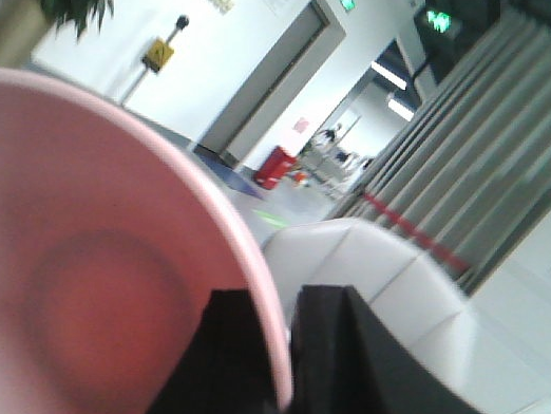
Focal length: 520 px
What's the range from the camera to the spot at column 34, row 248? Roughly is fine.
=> approx. 15 cm
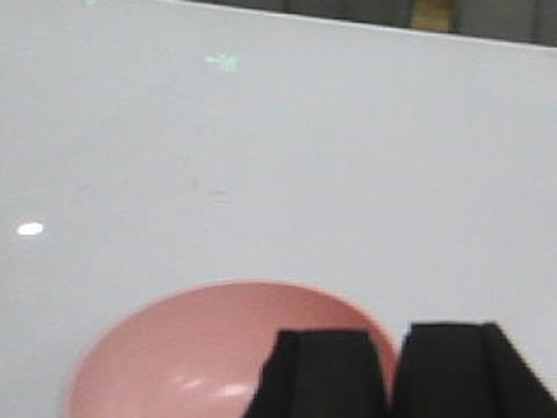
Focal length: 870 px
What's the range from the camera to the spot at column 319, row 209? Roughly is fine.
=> approx. 58 cm
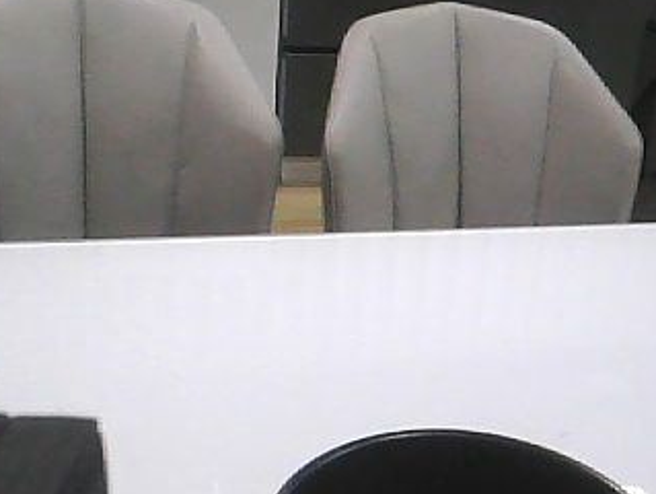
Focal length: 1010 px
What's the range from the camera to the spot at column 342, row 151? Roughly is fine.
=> approx. 131 cm
